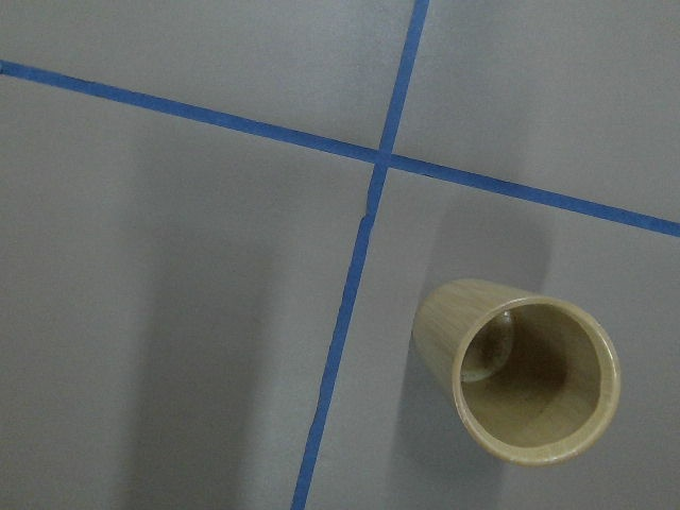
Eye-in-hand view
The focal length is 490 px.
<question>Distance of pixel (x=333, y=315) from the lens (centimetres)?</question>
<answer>Approx. 35.9 cm.</answer>
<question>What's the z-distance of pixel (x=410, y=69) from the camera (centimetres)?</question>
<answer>Approx. 35.3 cm.</answer>
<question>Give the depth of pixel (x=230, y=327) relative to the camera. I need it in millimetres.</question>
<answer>Approx. 358 mm.</answer>
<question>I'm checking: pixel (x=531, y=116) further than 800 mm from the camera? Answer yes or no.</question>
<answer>No.</answer>
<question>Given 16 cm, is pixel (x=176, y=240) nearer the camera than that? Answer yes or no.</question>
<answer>No.</answer>
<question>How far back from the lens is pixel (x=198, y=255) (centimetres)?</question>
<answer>Approx. 35.6 cm.</answer>
